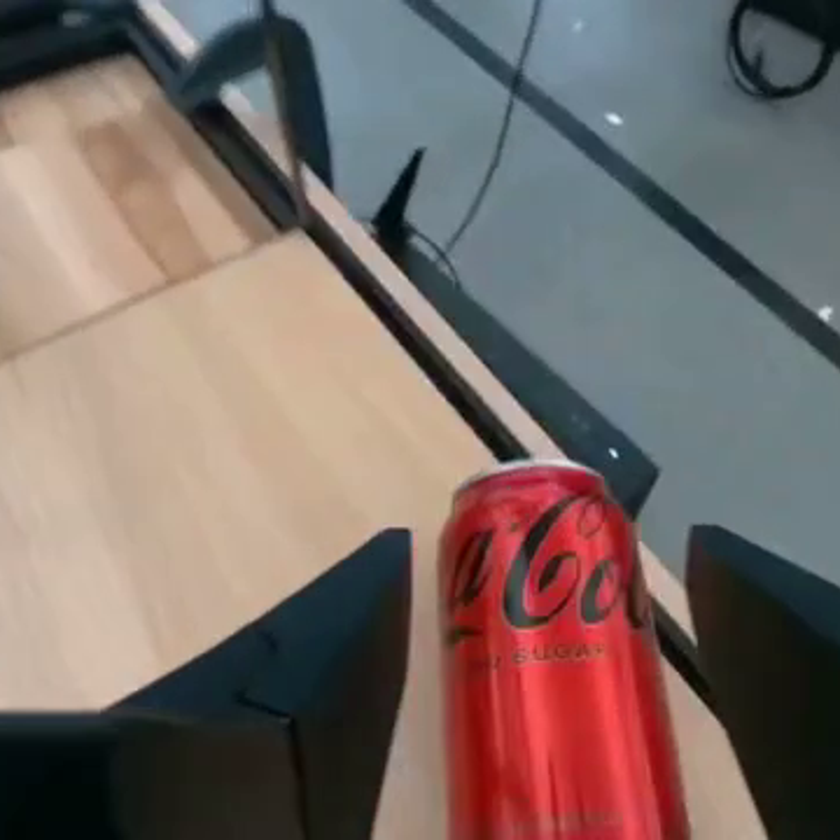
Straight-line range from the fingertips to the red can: 0.025 m.
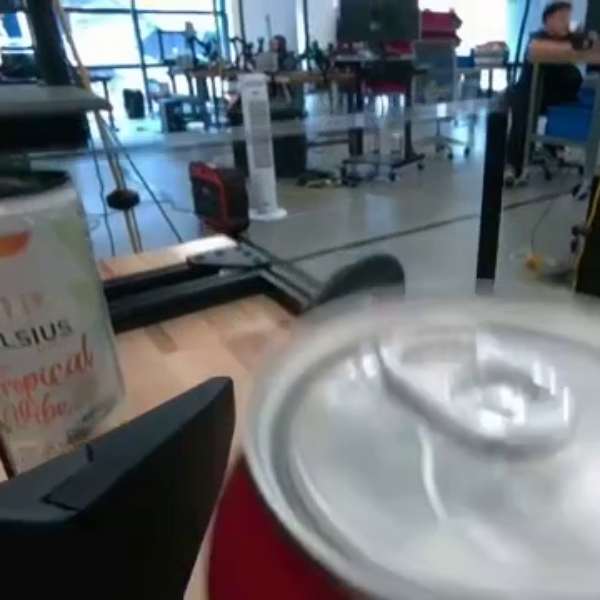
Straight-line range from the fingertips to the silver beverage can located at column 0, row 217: 0.181 m.
